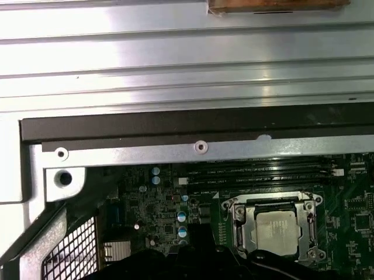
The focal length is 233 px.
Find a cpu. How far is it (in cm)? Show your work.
Position in the image: (276, 231)
Endpoints: (256, 233), (300, 233)
Size in pixels = 300 - 256 = 44 px
True size ≈ 4.3 cm
Distance from the camera = focal length · true size / size in pixels = 233 · 4.3 / 44 = 22.8 cm
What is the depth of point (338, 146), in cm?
8.4
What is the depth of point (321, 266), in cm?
23.1
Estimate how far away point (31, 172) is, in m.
0.083
